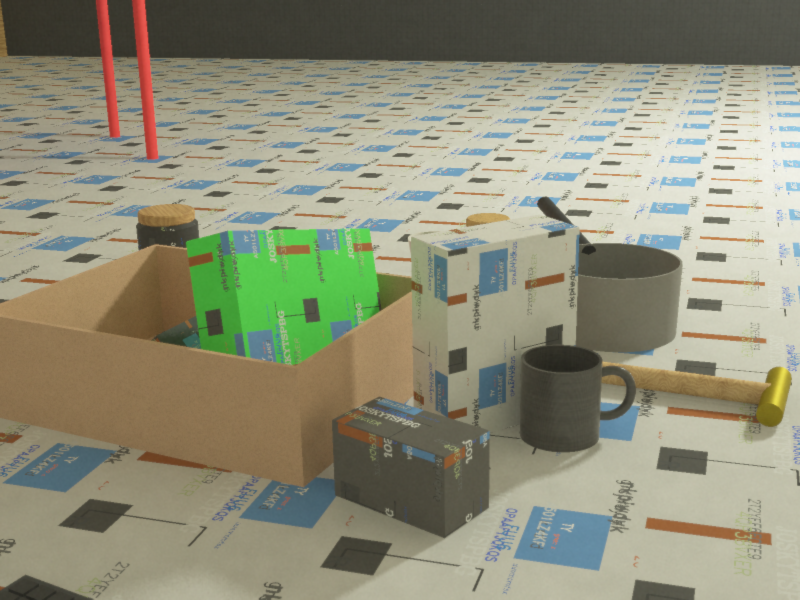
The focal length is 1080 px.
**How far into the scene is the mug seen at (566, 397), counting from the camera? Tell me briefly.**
Roughly 1060 mm.

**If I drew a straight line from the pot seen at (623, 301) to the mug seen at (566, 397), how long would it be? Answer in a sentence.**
That's roughly 294 mm.

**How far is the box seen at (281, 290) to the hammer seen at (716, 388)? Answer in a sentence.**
They're about 484 mm apart.

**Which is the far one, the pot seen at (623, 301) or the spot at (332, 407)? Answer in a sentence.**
It would be the pot seen at (623, 301).

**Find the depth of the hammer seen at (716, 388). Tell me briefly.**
Roughly 1182 mm from the viewpoint.

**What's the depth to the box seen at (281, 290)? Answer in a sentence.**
I'd say 1111 mm.

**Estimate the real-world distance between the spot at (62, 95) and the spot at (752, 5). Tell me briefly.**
Approximately 2668 mm.

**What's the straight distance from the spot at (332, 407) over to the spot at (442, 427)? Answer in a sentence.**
They're about 140 mm apart.

